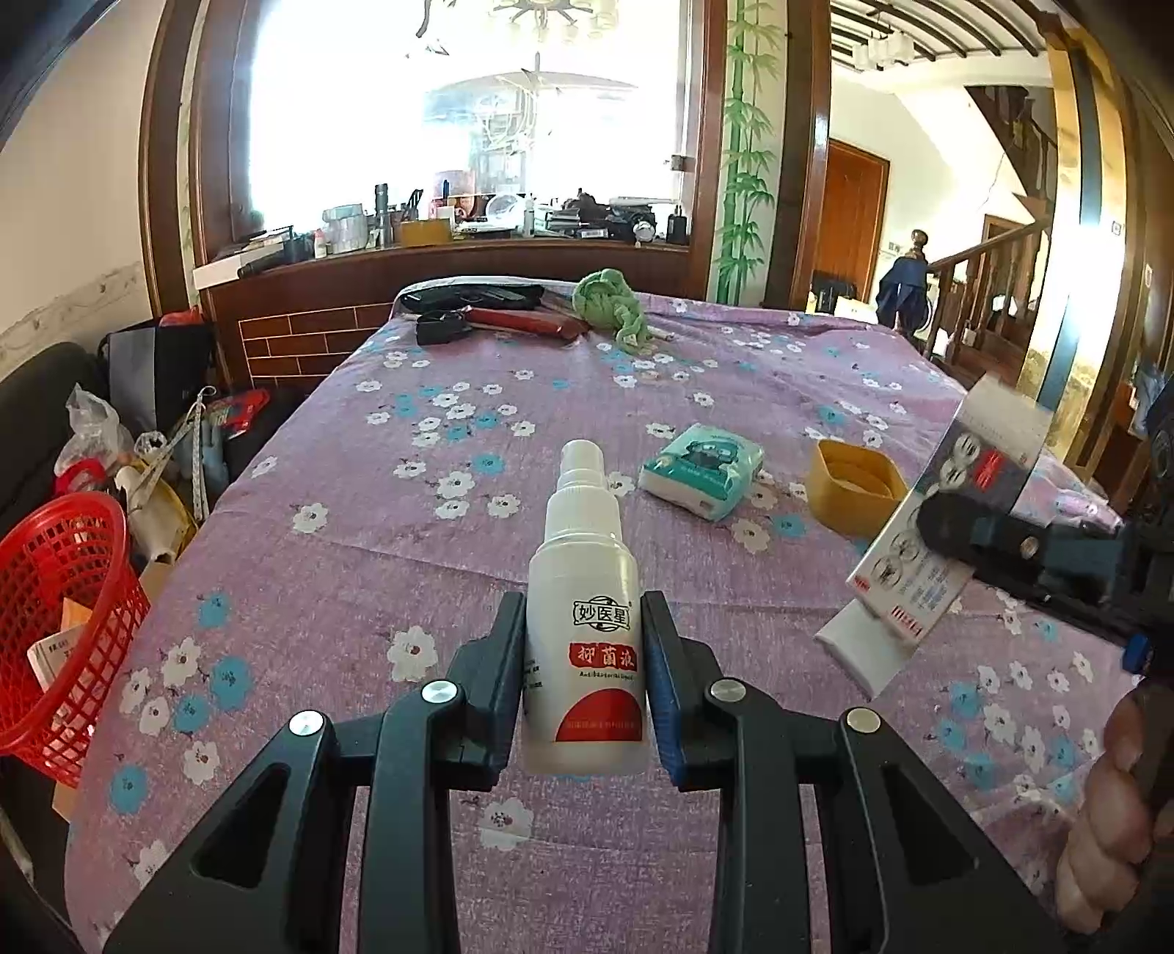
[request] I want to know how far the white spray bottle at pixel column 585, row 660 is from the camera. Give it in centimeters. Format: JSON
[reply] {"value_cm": 9.5}
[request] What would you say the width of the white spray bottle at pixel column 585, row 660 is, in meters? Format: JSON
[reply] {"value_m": 0.027}
